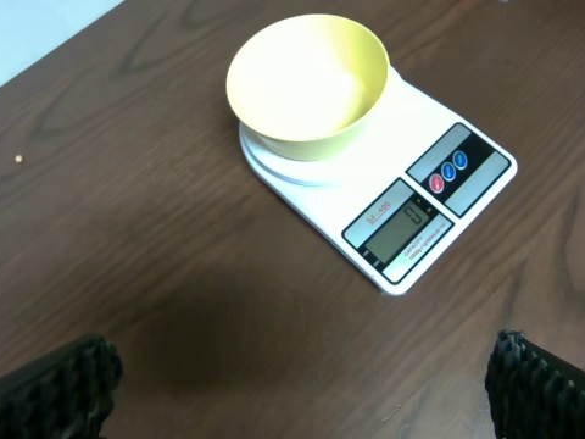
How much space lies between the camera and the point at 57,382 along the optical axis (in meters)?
0.074

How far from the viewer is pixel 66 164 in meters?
0.390

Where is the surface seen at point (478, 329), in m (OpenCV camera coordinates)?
(0.129, 0.077, 0.269)

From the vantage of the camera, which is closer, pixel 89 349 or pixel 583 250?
pixel 89 349

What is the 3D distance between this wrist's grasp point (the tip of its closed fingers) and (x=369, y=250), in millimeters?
199

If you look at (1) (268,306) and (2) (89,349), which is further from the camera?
(1) (268,306)

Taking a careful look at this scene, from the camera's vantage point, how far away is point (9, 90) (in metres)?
0.450

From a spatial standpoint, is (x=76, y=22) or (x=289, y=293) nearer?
(x=289, y=293)

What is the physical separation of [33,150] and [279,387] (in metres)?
0.339

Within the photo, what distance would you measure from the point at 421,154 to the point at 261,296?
0.552 ft

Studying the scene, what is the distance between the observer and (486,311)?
273 mm

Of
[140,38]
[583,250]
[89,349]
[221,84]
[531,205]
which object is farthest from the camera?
[140,38]

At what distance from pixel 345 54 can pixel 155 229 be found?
21.5cm

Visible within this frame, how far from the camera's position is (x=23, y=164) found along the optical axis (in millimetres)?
398

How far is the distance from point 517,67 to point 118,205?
1.278 ft

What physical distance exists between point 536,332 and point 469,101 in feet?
0.674

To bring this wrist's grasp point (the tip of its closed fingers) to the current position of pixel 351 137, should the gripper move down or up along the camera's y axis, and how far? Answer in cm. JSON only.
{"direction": "up", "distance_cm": 9.2}

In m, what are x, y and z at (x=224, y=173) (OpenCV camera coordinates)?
(-0.060, -0.041, 0.357)

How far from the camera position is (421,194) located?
299mm

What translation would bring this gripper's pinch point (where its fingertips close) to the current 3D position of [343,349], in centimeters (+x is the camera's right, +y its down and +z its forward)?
(3.3, 5.7, 18.2)

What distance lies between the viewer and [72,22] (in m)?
0.468

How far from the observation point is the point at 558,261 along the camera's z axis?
0.281 meters

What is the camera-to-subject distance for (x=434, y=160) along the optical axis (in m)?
0.309

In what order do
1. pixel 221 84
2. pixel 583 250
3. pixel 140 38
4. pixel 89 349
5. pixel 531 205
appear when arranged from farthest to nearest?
pixel 140 38, pixel 221 84, pixel 531 205, pixel 583 250, pixel 89 349

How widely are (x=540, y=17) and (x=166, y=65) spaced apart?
390mm

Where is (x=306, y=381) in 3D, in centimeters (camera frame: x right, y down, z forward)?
(1.0, 11.1, 27.1)

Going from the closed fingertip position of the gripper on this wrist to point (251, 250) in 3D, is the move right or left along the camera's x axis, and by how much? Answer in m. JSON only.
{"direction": "left", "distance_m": 0.035}
